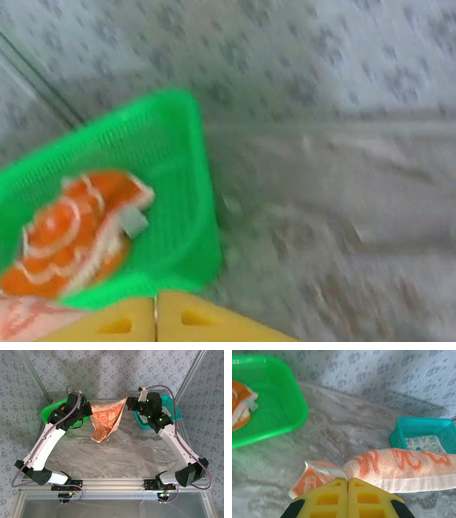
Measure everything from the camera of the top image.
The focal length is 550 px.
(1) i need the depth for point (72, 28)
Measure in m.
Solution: Maybe 0.723 m.
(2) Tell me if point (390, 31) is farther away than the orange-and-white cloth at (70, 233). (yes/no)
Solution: No.
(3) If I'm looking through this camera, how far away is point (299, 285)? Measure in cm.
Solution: About 54.4 cm.
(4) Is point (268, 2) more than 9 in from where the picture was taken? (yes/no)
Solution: Yes.
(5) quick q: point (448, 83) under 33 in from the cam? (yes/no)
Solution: Yes.
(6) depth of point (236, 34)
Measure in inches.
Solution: Somewhere near 24.3 in.
